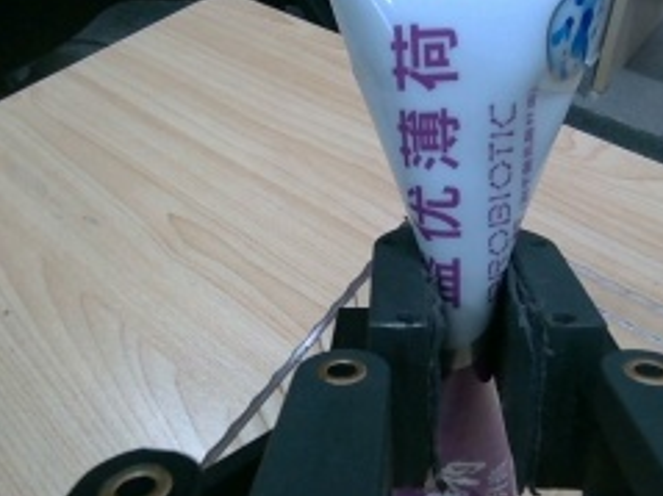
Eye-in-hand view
The tabletop at (98, 225) and the white tube at (472, 59) are 0.274 metres apart.
Looking at the white tube at (472, 59) and the tabletop at (98, 225), the camera sits closer to the white tube.
The range from the camera to the spot at (95, 167) is 0.339 metres.
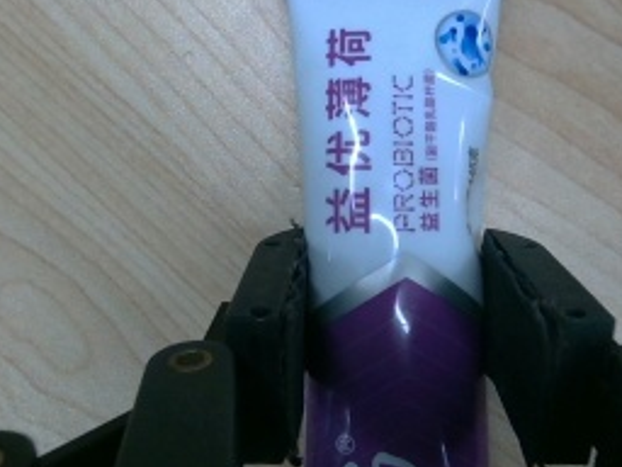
The spot at (457, 76) and the spot at (268, 18) are 0.052 metres apart.
Looking at the toothpaste tube at (397, 190) and the table at (20, 190), the camera sits closer to the toothpaste tube.
The range from the camera to the spot at (613, 395) is 0.062 metres.
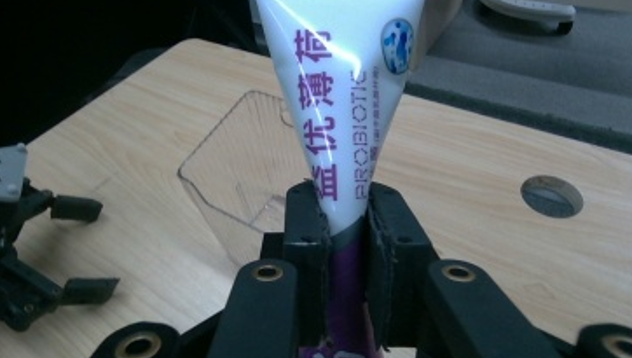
The toothpaste tube at (343, 75) and the spot at (149, 75) are 0.541 metres apart.
Looking at the toothpaste tube at (343, 75) and the spot at (23, 65), the camera sits closer to the toothpaste tube at (343, 75).
The range from the camera to the spot at (590, 287) is 0.285 metres.
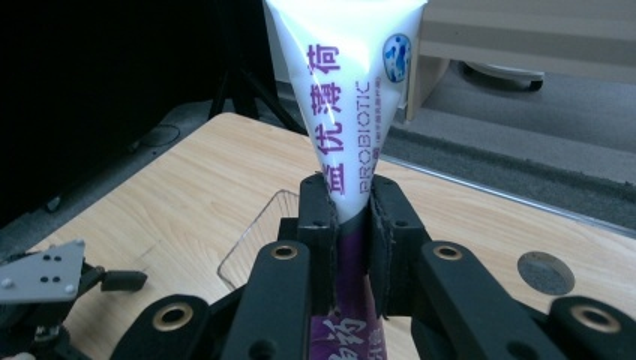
The spot at (365, 107) and the tube at (345, 105) are 0.005 metres apart.
Looking at the spot at (287, 177) and the tube at (345, 105), the camera sits closer to the tube at (345, 105).
The range from the camera to the spot at (86, 300) is 0.362 metres.
